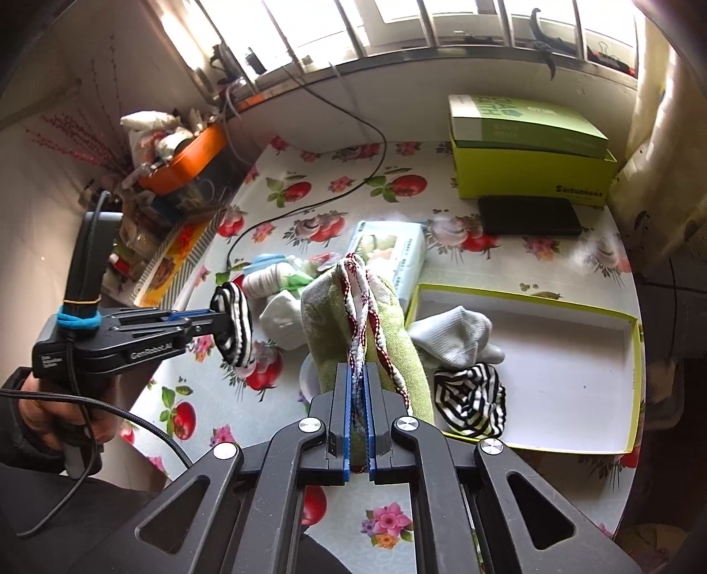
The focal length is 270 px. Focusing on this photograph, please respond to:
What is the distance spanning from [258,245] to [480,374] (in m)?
0.443

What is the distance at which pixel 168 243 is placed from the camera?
68.0 cm

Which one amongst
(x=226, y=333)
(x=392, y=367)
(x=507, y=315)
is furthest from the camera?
(x=507, y=315)

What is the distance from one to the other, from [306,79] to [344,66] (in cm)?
9.3

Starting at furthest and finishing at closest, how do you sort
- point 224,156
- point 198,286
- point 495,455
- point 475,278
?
1. point 224,156
2. point 198,286
3. point 475,278
4. point 495,455

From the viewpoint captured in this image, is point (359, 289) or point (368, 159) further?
point (368, 159)

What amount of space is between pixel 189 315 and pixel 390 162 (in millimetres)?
482

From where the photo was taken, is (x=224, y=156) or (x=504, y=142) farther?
(x=224, y=156)

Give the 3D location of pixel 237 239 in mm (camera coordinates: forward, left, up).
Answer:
(538, 249, 132)

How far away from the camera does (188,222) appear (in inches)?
27.35

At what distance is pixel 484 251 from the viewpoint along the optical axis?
333mm

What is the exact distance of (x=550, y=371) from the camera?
8.92 inches

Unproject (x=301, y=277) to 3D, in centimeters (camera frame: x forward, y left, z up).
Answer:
(34.8, 6.6, 2.9)

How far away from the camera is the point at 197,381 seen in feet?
1.272

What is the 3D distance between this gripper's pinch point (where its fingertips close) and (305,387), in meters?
0.147

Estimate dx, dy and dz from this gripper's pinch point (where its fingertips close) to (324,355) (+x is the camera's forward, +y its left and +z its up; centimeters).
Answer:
(1.5, 1.6, 0.7)

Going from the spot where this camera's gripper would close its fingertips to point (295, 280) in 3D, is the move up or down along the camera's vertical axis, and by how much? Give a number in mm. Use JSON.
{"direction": "up", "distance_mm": 63}

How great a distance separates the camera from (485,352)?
24.4cm

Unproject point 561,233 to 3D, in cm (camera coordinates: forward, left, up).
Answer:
(29.8, -30.0, 9.6)

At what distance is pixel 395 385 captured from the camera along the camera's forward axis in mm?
118

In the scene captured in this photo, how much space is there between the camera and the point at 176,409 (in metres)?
0.373

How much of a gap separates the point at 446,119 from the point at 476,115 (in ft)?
0.643

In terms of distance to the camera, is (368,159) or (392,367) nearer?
(392,367)

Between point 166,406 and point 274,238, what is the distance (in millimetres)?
382

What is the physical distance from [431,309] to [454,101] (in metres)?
0.330

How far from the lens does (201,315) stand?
20.8cm

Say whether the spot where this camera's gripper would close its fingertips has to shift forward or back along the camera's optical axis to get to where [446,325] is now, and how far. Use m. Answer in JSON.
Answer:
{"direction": "forward", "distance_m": 0.114}
